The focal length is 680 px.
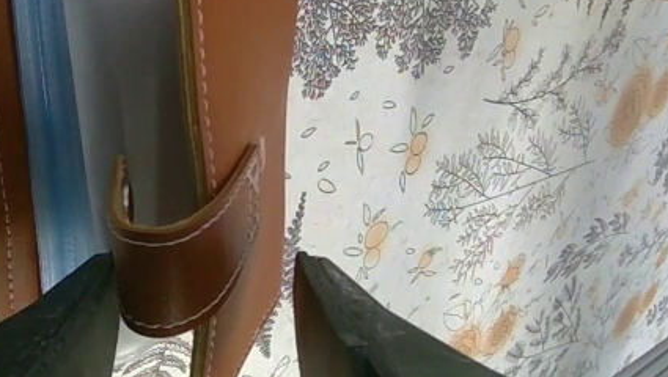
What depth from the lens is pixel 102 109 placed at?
133 millimetres

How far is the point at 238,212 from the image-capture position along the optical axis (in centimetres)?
12.2

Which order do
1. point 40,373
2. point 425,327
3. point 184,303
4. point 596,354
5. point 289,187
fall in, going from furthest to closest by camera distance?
point 596,354, point 425,327, point 289,187, point 184,303, point 40,373

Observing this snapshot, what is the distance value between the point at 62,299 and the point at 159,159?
40 mm

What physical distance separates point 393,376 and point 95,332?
0.051m

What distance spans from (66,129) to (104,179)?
0.043 feet

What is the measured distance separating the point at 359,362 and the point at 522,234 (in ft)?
0.930

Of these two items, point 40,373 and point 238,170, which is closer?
point 40,373

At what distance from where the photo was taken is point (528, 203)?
0.349 metres

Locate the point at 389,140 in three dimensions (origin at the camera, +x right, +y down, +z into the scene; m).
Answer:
(0.018, -0.017, 0.241)

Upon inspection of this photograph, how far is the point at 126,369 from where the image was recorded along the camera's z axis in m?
0.186

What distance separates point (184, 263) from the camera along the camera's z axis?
112 mm

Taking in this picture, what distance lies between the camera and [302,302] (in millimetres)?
124

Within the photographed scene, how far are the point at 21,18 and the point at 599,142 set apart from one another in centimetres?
33.0

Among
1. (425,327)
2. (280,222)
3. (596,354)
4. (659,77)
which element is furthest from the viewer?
(596,354)

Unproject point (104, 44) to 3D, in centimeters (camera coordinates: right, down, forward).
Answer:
(-4.6, -2.9, 12.9)

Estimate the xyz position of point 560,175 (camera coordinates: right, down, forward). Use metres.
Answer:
(0.111, -0.007, 0.363)

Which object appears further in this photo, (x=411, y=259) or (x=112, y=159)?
(x=411, y=259)

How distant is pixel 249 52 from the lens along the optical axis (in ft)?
0.410

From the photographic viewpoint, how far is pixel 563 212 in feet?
1.264

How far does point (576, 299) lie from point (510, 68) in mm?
223

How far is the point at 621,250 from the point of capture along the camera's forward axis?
1.596 ft
